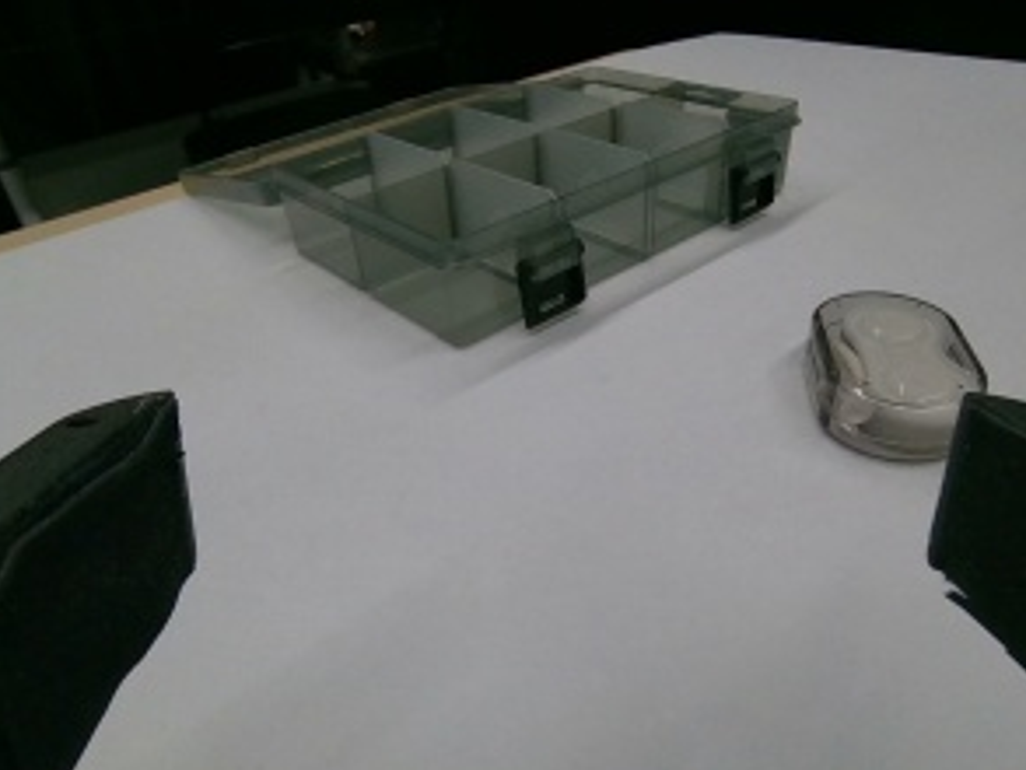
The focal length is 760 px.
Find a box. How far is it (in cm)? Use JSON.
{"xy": [484, 197], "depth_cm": 29.3}
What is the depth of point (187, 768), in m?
0.147
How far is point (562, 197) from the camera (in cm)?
26.1
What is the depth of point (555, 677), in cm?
15.7
